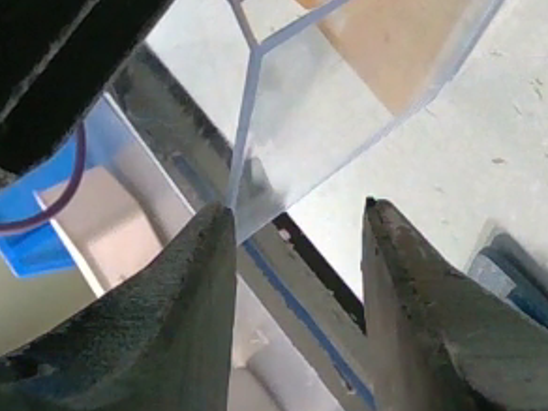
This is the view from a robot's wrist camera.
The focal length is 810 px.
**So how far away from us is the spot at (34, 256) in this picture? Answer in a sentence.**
Its depth is about 78.6 cm.

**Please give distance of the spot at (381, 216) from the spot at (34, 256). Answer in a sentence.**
My estimate is 70.3 cm.

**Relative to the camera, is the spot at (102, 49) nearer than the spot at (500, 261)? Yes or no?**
yes

